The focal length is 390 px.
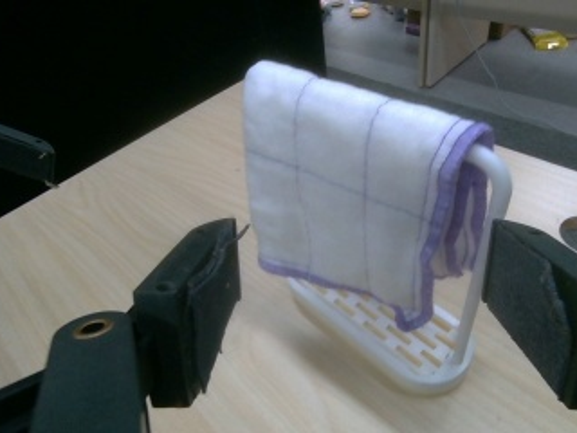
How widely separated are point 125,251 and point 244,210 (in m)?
0.130

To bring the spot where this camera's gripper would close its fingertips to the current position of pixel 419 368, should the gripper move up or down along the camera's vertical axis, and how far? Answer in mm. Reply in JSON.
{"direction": "down", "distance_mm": 97}

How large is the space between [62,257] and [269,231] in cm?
29.4

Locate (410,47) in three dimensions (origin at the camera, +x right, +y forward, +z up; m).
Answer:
(0.651, 2.029, 0.899)

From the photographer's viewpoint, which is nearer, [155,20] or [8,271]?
[8,271]

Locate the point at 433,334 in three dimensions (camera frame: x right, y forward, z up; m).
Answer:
(0.109, 0.282, -0.088)

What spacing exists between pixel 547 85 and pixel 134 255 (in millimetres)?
1802

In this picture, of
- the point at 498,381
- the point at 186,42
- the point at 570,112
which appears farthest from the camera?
the point at 570,112

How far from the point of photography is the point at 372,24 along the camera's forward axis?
2.337 metres

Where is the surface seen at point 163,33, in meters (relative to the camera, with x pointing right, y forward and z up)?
(-0.357, 1.161, 0.527)

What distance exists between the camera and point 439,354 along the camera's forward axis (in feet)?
0.889

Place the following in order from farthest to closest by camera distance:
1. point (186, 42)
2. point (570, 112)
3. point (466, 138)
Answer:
1. point (570, 112)
2. point (186, 42)
3. point (466, 138)

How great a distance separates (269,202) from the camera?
0.785 feet

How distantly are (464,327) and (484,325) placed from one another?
0.090 metres

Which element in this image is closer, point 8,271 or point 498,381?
point 498,381

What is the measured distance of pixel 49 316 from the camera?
1.255 ft

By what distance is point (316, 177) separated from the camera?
205 mm

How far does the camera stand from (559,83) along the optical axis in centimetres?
155.8

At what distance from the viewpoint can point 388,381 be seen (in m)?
0.278

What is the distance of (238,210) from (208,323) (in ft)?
1.189

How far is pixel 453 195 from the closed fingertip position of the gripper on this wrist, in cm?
7.1

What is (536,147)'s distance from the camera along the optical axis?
1310 millimetres

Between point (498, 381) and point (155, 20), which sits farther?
point (155, 20)

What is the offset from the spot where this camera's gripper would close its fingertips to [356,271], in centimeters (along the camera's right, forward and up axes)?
(2.1, 11.7, -2.4)

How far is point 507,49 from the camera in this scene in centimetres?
183.9

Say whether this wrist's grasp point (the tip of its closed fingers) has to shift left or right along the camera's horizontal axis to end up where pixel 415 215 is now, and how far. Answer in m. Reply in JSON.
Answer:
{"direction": "right", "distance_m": 0.037}

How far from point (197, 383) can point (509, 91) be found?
1873 mm
